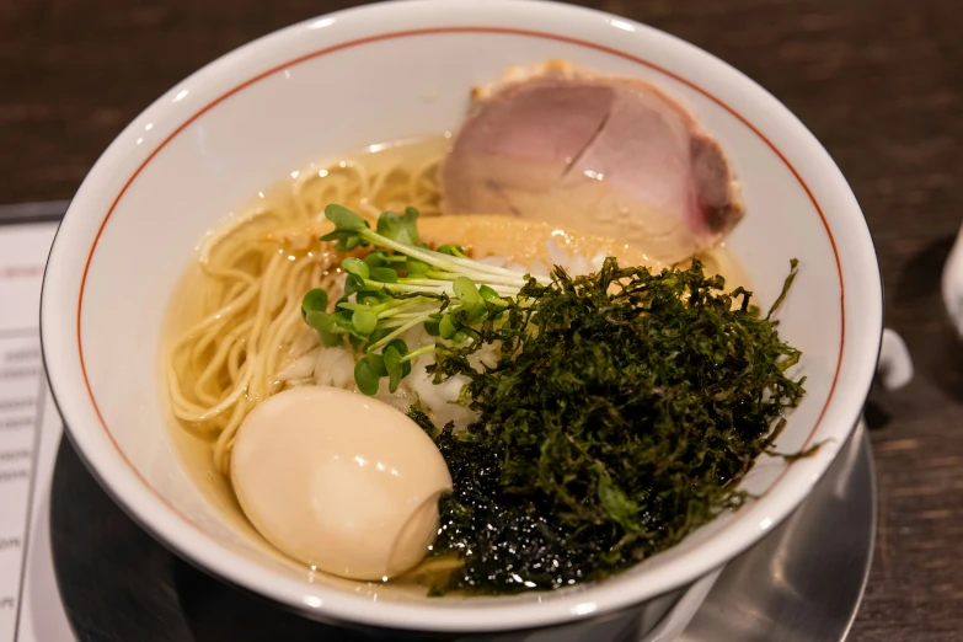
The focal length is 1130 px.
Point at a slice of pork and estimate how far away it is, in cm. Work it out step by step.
Position in the image: (593, 160)
Opposite edges: (463, 128), (738, 197)
Size in the image = sqrt((738 - 463)^2 + (197 - 128)^2) = 284 px
Physical size ≈ 8.2 cm
Depth = focal length * physical size / size in the image = 1130 * 8.2 / 284 = 32.6 cm
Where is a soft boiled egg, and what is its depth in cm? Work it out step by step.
Position in the image: (340, 482)
Opposite edges: (241, 428), (435, 534)
Size in the image = sqrt((435 - 241)^2 + (534 - 428)^2) = 221 px
Physical size ≈ 5.0 cm
Depth = focal length * physical size / size in the image = 1130 * 5.0 / 221 = 25.6 cm
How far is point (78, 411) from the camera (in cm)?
24.2
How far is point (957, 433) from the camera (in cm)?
33.1
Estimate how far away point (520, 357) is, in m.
0.26
